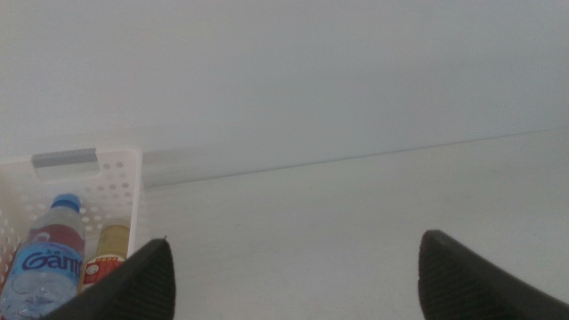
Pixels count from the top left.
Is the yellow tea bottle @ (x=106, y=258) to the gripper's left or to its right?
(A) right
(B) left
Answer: B
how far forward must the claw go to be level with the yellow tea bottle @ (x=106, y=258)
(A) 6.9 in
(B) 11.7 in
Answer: B
